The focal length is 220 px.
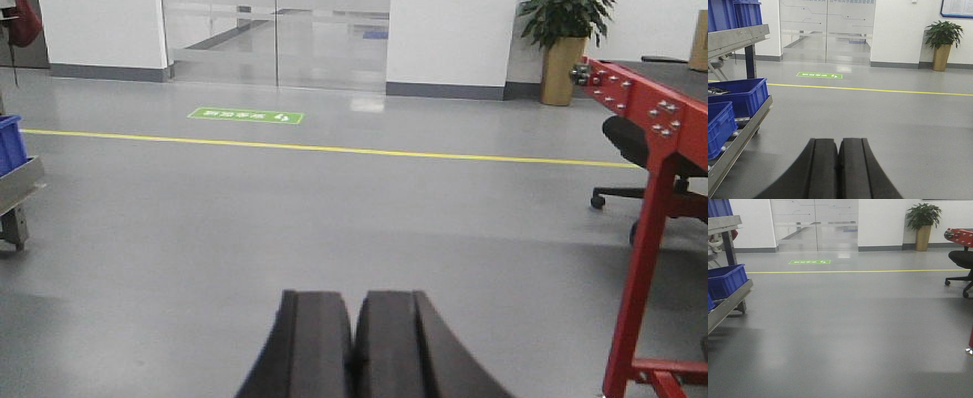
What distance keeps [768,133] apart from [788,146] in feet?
0.893

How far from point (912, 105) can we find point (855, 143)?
2670mm

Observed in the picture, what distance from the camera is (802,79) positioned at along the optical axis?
11.119 feet

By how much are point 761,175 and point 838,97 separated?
1485mm

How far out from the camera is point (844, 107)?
8.170 ft

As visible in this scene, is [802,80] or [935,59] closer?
[802,80]

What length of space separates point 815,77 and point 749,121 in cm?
225.6

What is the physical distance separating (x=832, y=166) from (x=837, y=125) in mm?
2016

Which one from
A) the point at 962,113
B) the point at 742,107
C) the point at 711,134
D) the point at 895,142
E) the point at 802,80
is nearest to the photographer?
the point at 711,134

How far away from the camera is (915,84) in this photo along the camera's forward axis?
3.466 metres

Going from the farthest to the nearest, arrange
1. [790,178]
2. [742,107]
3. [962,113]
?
[962,113] > [742,107] > [790,178]

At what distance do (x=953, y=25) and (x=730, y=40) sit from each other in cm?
411.4

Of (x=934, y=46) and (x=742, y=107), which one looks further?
(x=934, y=46)

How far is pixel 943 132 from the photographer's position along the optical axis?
2.094 metres

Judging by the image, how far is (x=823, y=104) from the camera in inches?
100.60

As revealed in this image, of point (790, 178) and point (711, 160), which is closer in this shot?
point (790, 178)

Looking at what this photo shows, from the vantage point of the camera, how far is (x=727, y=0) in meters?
0.996

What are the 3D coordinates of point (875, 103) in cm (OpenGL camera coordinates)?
(40.8, -4.8, -265.3)

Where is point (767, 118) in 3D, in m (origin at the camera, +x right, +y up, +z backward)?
(-0.703, -0.181, -2.167)

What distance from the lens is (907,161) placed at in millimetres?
1659

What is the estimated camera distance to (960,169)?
5.298 feet

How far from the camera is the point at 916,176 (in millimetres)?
1520

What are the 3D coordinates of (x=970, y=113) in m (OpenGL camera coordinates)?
(1.429, -0.157, -2.519)
